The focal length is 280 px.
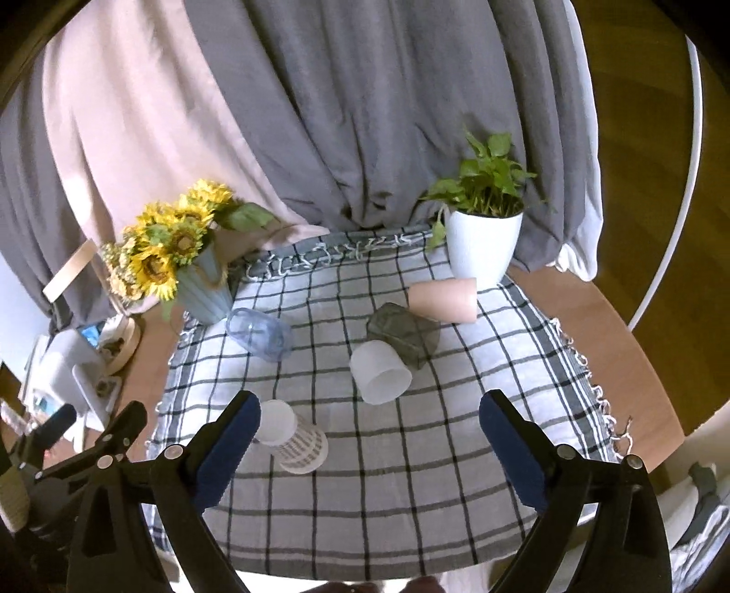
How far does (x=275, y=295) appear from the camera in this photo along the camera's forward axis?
551mm

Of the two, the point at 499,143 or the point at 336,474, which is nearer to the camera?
the point at 336,474

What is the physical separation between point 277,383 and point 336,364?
0.095m

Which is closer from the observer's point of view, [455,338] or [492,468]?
[492,468]

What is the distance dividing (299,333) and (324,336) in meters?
0.048

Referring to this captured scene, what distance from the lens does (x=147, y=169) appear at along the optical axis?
1.261ft

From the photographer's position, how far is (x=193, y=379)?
42.1cm

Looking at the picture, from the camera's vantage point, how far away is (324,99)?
0.375 m

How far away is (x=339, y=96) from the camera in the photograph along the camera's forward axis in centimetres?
38.6

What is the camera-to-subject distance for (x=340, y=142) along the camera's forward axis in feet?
1.461

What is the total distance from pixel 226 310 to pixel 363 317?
0.291 m

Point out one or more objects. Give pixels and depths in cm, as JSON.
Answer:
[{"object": "sunflower vase", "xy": [205, 292], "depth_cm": 46.4}, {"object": "white planter", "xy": [482, 249], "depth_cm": 41.5}, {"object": "grey-green cup", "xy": [404, 335], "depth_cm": 37.5}]

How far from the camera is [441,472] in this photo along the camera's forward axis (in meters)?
0.279

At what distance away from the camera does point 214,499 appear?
65 millimetres

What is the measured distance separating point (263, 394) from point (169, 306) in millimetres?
210

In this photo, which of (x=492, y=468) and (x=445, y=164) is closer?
(x=492, y=468)

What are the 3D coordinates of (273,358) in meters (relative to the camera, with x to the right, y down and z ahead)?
(-0.154, 0.073, 0.433)

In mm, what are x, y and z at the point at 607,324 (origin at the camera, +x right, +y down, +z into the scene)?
(442, 19, 380)
